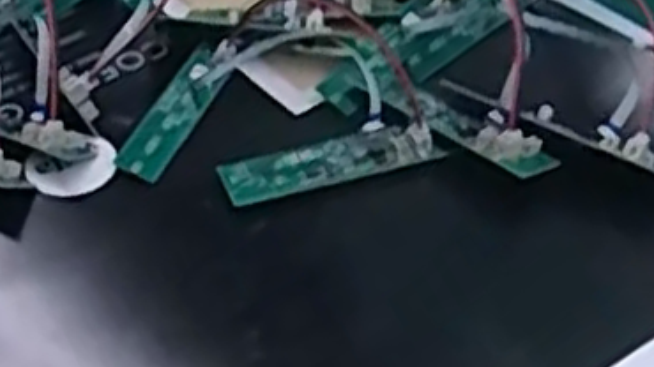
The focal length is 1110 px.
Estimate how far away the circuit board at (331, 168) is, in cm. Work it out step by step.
Opposite edges: (222, 188), (432, 136)
Physical size: about 7.6 cm
Size in the image = sqrt((432 - 222)^2 + (188 - 136)^2) = 216 px
Distance from the camera = focal length * physical size / size in the image = 1110 * 7.6 / 216 = 39.1 cm
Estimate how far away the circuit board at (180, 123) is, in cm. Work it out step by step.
Opposite edges: (212, 53), (127, 174)
Physical size: about 5.6 cm
Size in the image = sqrt((212 - 127)^2 + (174 - 53)^2) = 148 px
Distance from the camera = focal length * physical size / size in the image = 1110 * 5.6 / 148 = 42.0 cm
